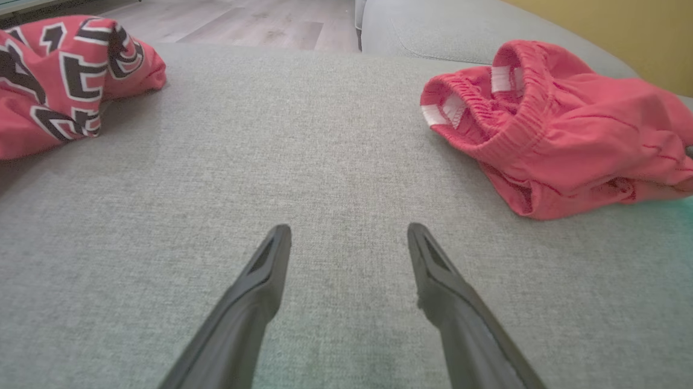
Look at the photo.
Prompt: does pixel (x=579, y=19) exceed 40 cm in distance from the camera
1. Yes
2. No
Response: 1

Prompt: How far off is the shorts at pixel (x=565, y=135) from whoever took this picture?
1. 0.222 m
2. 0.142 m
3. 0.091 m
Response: 2

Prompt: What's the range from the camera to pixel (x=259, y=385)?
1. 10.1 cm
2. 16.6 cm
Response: 1

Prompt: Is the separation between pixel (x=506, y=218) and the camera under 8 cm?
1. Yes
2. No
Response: 2

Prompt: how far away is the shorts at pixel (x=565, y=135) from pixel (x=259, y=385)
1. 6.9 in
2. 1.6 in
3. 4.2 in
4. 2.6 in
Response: 1

